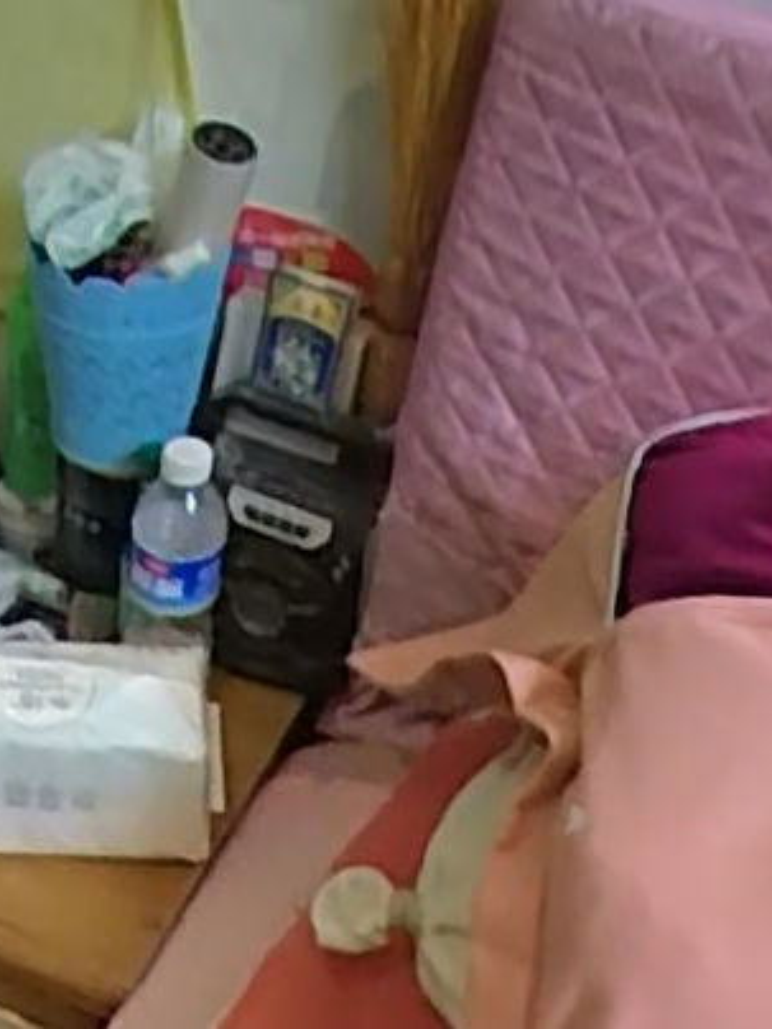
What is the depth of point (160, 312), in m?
1.059
